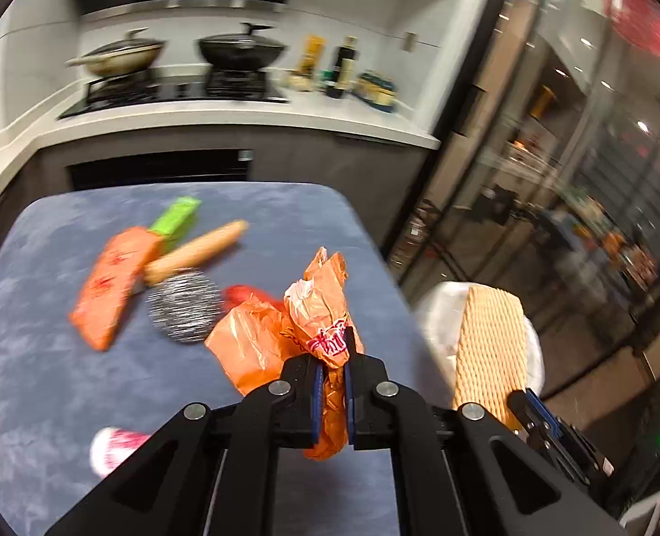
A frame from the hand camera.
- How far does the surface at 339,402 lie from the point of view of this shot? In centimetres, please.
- 9.5 cm
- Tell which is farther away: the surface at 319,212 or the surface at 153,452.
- the surface at 319,212
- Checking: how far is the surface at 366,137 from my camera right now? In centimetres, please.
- 81.2 cm
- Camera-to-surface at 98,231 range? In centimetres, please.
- 30.9 cm
